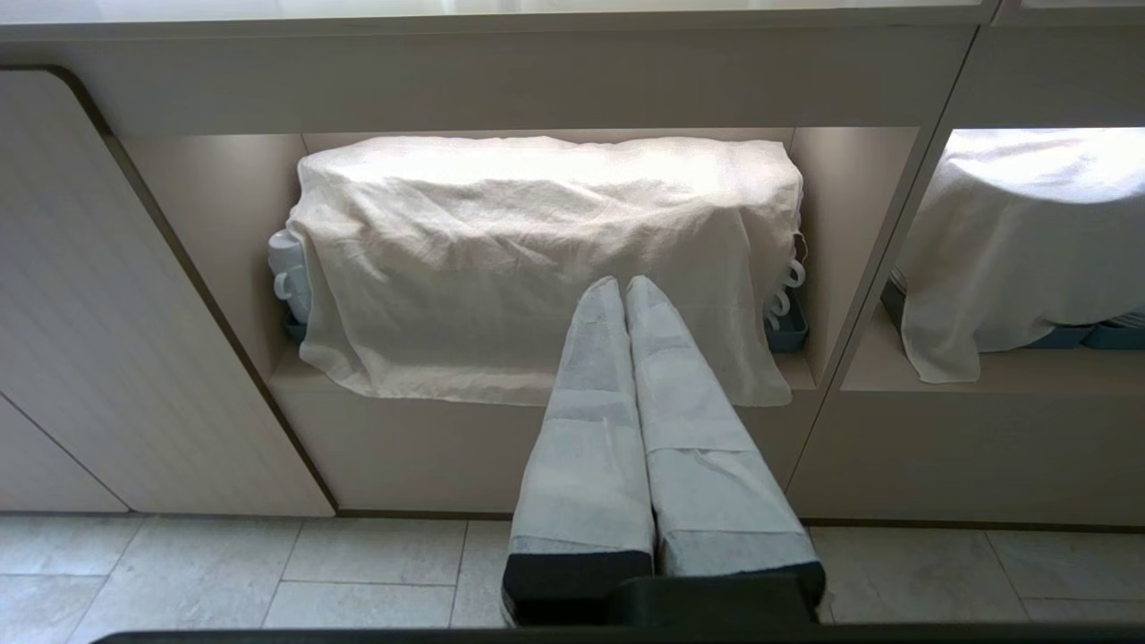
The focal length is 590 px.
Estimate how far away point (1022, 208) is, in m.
0.74
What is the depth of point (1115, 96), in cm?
52.4
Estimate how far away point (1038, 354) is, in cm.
86.1
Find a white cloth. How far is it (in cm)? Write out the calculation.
Location: (546, 242)
Opposite edges: (307, 270), (789, 272)
Size in the image = √((789 - 307)² + (272 - 270)²) = 482 px
True size ≈ 68.0 cm
Depth = focal length · true size / size in the image = 590 · 68.0 / 482 = 83.2 cm
